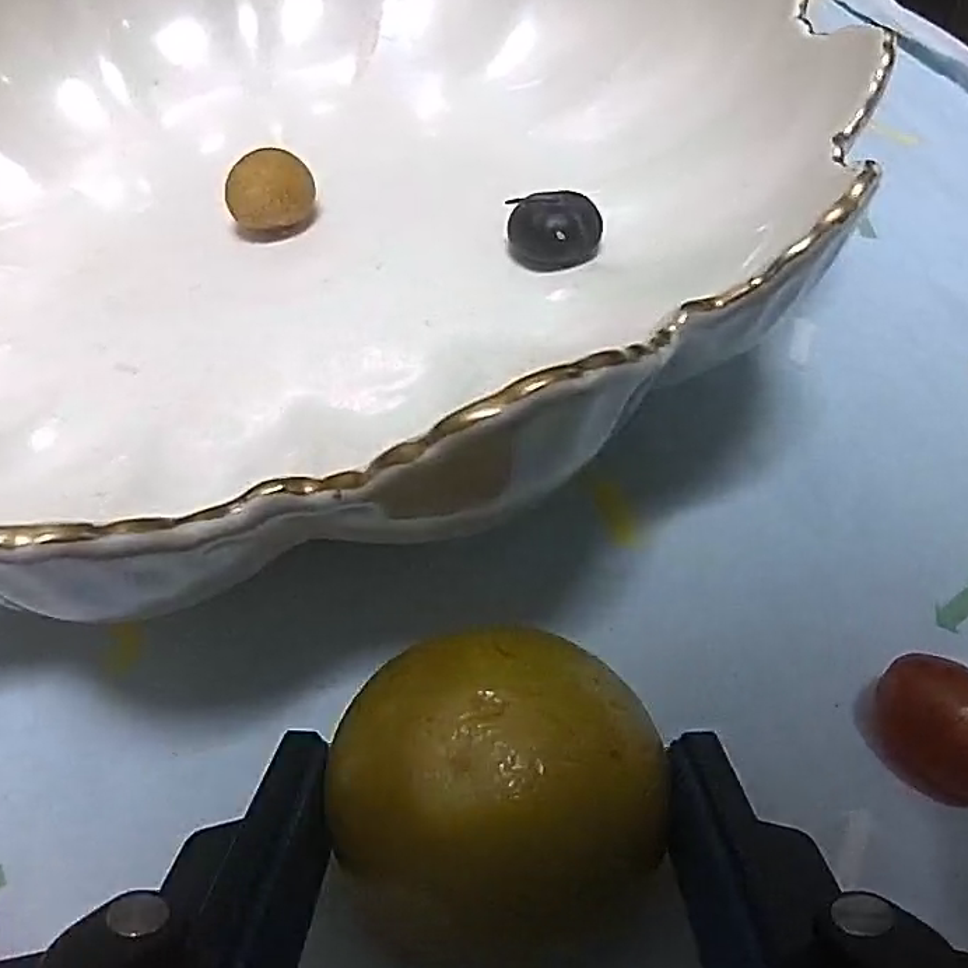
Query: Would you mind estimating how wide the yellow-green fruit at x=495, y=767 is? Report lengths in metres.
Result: 0.042 m
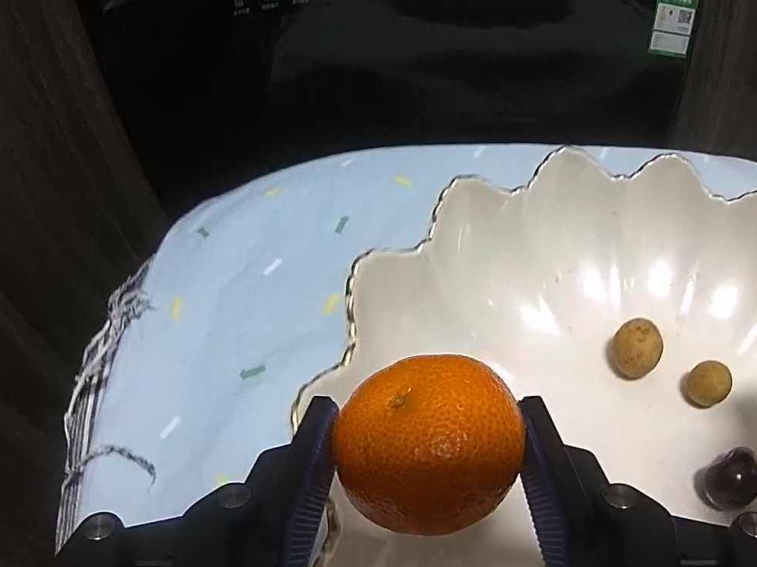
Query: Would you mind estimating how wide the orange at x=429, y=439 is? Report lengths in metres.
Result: 0.041 m
